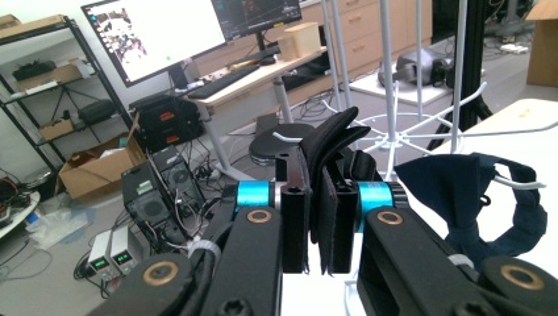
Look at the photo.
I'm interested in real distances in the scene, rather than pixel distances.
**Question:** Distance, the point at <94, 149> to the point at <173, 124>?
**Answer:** 65 cm.

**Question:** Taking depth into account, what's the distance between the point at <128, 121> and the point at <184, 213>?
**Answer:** 130 cm.

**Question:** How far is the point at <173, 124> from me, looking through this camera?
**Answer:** 257 cm.

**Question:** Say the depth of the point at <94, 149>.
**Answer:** 224 cm.

